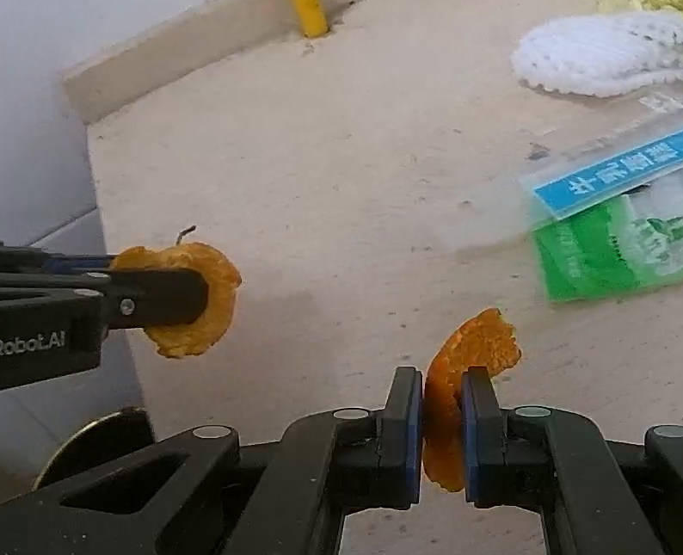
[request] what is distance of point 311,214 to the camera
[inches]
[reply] around 11.9 inches
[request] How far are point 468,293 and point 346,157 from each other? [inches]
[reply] around 4.6 inches
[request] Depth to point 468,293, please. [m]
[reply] around 0.243 meters
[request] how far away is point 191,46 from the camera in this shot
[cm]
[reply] around 44.9 centimeters
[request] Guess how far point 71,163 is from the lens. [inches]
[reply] around 18.8 inches
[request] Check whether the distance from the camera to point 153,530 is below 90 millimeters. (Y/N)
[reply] Y
